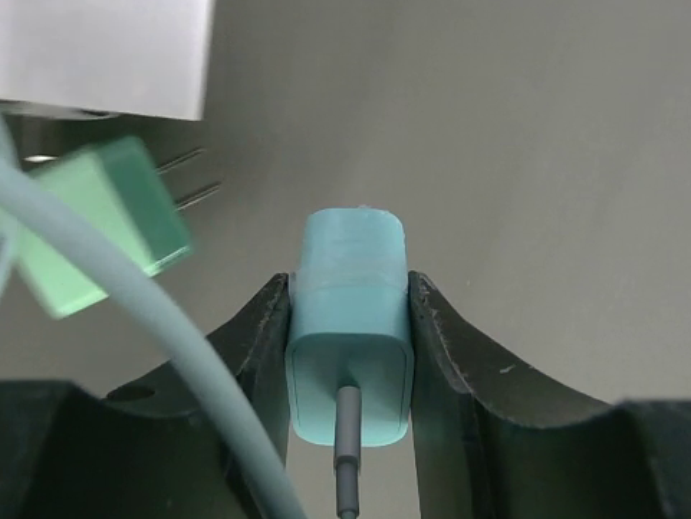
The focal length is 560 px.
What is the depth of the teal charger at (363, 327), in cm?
11.9
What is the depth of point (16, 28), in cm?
13.6
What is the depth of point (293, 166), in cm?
20.5
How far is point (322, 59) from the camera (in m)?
0.199
